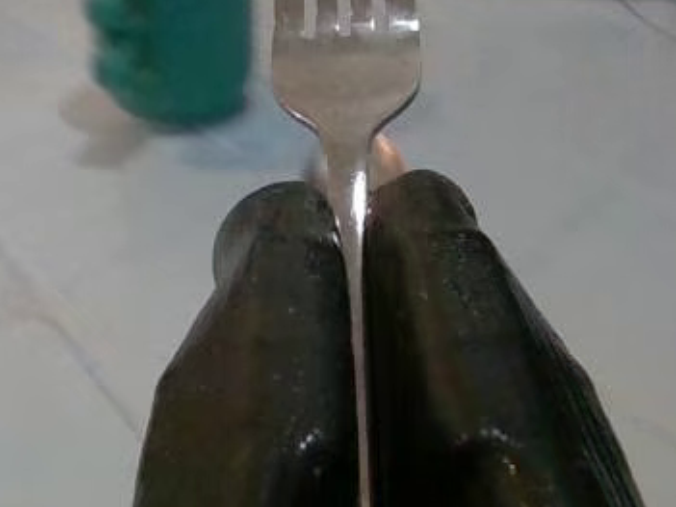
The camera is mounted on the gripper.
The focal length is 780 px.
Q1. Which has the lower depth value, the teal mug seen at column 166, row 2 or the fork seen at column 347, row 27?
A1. fork

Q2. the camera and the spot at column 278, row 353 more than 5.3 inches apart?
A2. No

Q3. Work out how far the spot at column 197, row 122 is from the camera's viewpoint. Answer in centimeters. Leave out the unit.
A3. 36

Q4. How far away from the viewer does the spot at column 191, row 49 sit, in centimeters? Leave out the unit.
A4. 33

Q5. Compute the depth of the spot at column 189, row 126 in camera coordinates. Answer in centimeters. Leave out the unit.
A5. 36

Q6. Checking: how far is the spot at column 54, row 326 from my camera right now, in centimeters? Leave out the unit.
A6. 24

